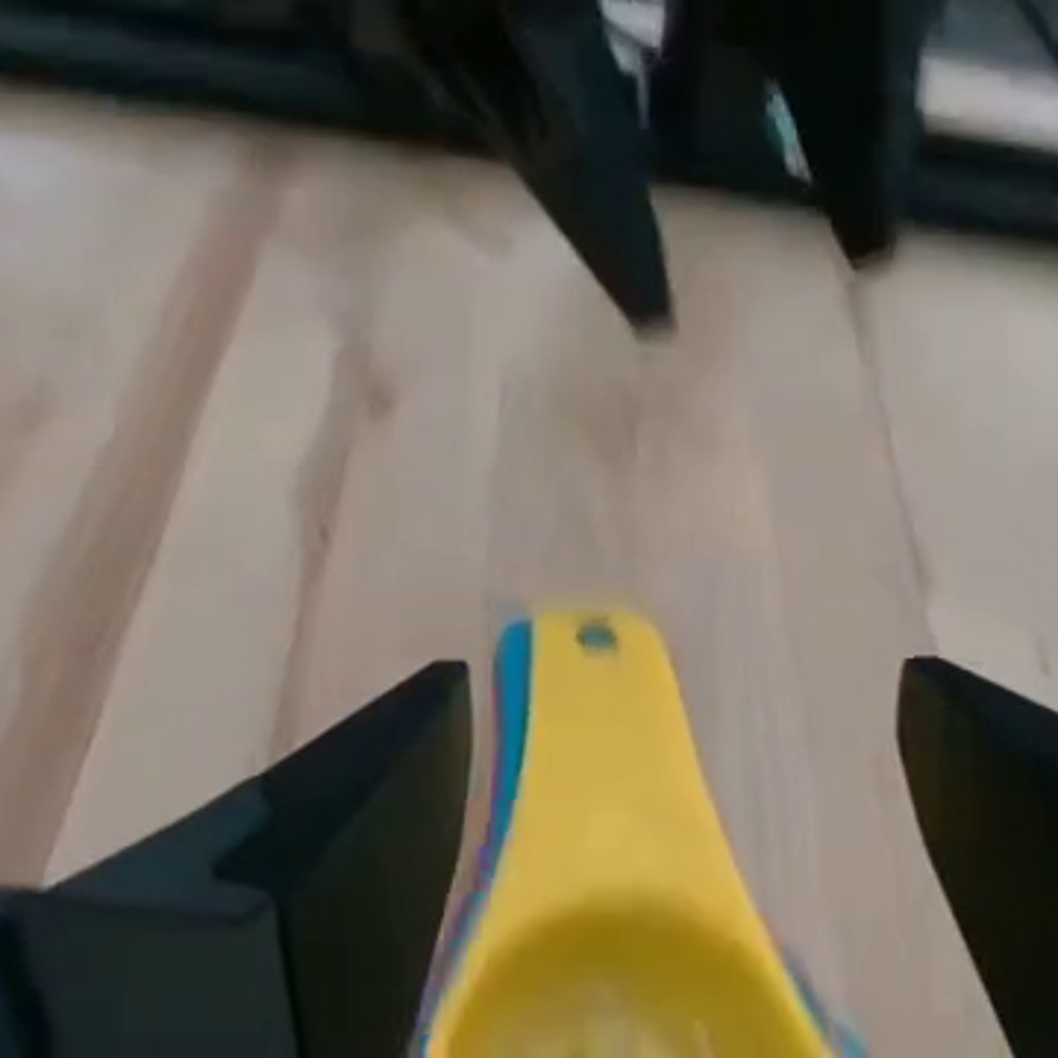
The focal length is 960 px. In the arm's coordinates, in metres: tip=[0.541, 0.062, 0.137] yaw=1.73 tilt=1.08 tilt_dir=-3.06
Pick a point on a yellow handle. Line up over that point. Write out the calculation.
Yellow handle: pixel (586, 768)
Spot straight below the gripper: (596, 913)
Gap right in the picture ≈ -0.002 m
Gap up in the picture ≈ 0.028 m
Picture right, in the arm's axes = (cos(yaw), sin(yaw)) = (cos(1.73), sin(1.73)) = (-0.159, 0.987)
Picture up, in the arm's axes = (-sin(yaw), cos(yaw)) = (-0.987, -0.159)
Move = gap right × picture right + gap up × picture up = -0.002 × (-0.159, 0.987) + 0.028 × (-0.987, -0.159) = (-0.027, -0.006) m
Target = tip + move = (0.541, 0.062) + (-0.027, -0.006) = (0.514, 0.056) m
Length of the move = √((-0.027)² + (-0.006)²) = 0.028 m
Lined up to begin with (within 0.02 m)? 0.028 ≥ 0.02, so no
